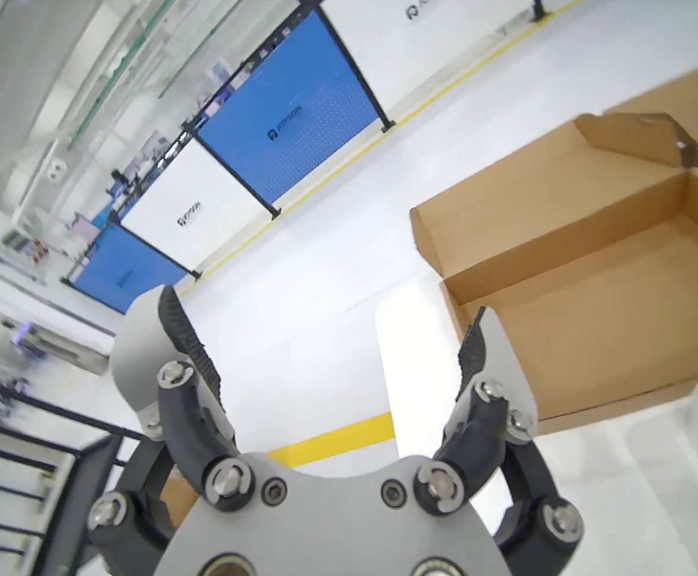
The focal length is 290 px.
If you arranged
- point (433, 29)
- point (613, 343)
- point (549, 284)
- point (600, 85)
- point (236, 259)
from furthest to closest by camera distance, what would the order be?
point (236, 259), point (433, 29), point (600, 85), point (549, 284), point (613, 343)

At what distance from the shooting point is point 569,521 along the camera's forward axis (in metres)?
0.063

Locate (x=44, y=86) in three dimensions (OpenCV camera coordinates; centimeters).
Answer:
(-378.8, -253.2, 301.0)

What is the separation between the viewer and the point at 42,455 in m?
2.071

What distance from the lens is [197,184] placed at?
2.936m

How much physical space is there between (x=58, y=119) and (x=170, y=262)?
2.624 metres

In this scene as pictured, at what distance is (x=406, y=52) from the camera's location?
2.351m

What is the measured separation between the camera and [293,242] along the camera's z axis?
2562 millimetres

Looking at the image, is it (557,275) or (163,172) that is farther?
(163,172)

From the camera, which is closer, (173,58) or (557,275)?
(557,275)

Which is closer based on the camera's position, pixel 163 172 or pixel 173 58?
pixel 163 172

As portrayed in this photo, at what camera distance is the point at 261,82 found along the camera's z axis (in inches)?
96.33

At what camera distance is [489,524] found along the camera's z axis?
0.902 feet

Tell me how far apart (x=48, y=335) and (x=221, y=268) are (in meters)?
2.150

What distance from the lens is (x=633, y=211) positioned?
0.354 meters

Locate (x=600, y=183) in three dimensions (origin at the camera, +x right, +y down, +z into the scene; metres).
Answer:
(0.342, -0.143, 0.388)

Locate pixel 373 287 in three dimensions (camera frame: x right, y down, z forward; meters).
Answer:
(0.136, -0.004, 1.617)

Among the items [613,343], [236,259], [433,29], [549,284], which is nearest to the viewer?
[613,343]

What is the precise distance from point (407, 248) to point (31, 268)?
4.120 meters

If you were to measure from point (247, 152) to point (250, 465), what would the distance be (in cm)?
328.7

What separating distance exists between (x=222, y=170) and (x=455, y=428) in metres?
3.396

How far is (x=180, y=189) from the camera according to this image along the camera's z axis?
9.563ft

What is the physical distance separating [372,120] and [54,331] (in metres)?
4.235
